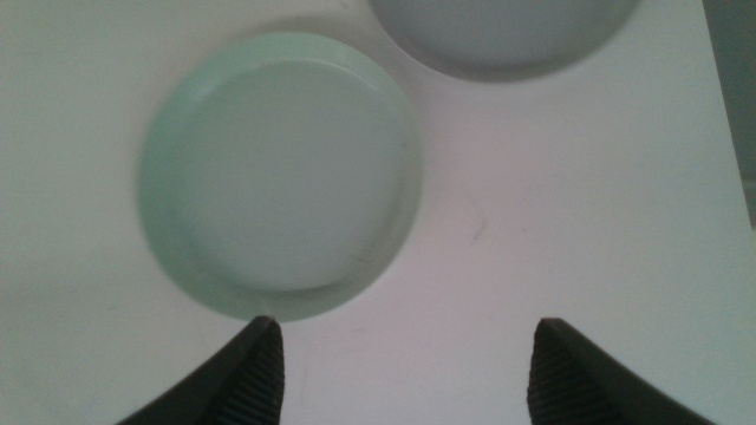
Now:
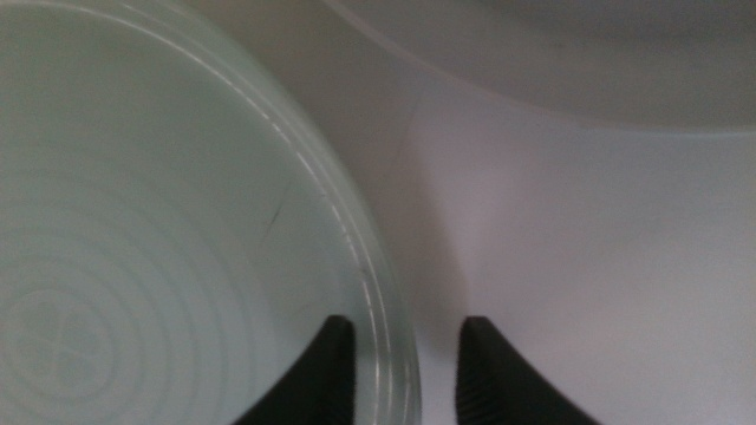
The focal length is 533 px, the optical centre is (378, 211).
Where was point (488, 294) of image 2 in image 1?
[458, 163]
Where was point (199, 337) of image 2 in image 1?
[340, 184]
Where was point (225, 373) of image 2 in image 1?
[350, 198]
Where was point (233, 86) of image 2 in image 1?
[364, 85]
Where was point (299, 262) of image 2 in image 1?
[384, 150]
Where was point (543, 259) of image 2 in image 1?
[479, 147]
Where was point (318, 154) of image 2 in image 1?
[394, 108]
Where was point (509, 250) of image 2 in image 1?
[466, 145]
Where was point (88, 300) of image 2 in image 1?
[293, 171]
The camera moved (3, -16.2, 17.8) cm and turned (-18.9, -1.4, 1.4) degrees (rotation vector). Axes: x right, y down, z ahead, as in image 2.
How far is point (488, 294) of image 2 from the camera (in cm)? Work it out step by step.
Same point in image 1: (458, 163)
Lens distortion: small
With the camera's turn undone = (458, 163) rotated by (18.9, 1.4, -1.4) degrees = (476, -30)
Parallax in y = -30 - 294 = -324 px
Pixels from centre = -30 - 211 = -241 px
Depth = (focal length * move down - pixels from centre * move ahead) / parallax = (533 * (-16.2) - (-241) * 17.8) / (-324) = (-8634.6 - (-4289.8)) / (-324) = -4344.8 / (-324) = 13.4 cm
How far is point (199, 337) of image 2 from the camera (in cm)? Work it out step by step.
Same point in image 1: (340, 184)
Lens distortion: small
With the camera's turn undone = (340, 184) rotated by (18.9, 1.4, -1.4) degrees = (348, -1)
Parallax in y = -1 - 337 = -338 px
Pixels from centre = -1 - 211 = -212 px
Depth = (focal length * move down - pixels from centre * move ahead) / parallax = (533 * (-16.2) - (-212) * 17.8) / (-338) = (-8634.6 - (-3773.6)) / (-338) = -4861 / (-338) = 14.4 cm
